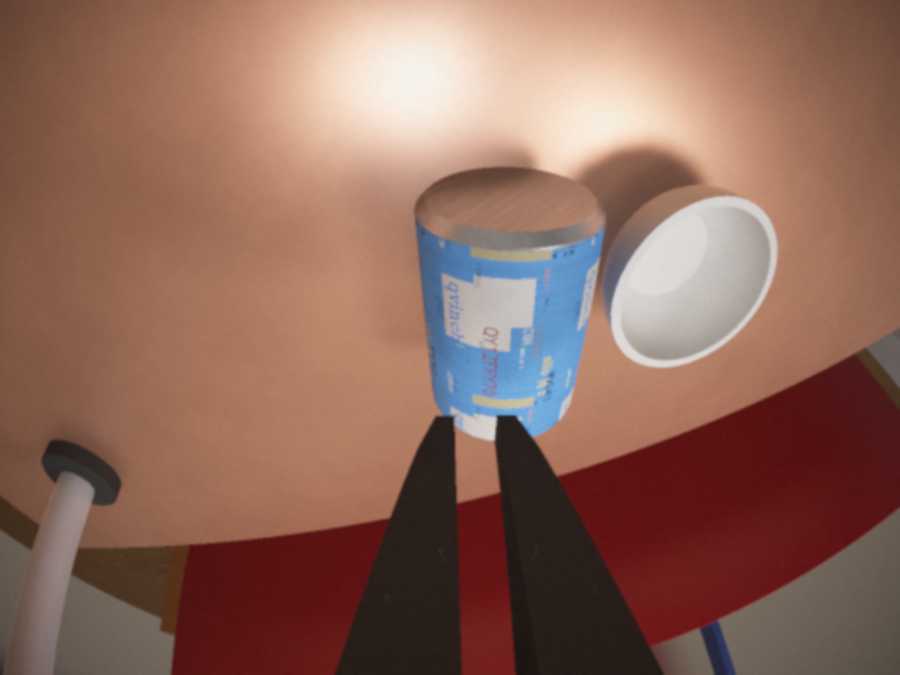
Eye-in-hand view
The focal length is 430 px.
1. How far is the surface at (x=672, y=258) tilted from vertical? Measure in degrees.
90
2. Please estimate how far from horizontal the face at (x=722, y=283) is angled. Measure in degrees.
57
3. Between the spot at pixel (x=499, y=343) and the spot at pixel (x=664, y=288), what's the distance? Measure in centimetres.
13.7
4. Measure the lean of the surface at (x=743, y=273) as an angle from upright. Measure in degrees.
17
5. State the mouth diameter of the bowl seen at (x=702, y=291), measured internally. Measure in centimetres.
9.4
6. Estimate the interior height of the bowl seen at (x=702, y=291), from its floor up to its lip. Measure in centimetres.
3.8
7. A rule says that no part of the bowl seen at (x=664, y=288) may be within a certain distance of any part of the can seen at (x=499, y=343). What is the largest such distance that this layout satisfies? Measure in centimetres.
1.2
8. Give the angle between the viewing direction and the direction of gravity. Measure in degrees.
41
